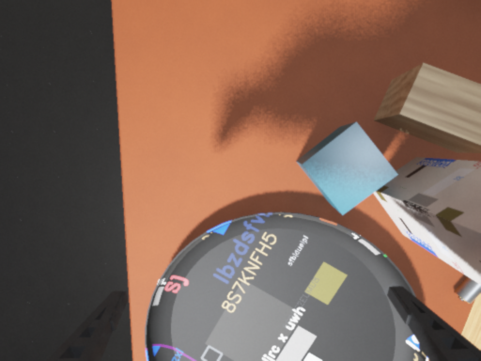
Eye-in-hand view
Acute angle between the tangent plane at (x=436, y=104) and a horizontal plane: 0°
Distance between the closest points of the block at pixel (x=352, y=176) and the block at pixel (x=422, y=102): 1.8 cm
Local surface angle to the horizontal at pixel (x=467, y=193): 90°
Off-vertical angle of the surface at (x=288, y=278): 90°
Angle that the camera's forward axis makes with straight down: 8°
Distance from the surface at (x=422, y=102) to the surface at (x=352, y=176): 5.0 cm
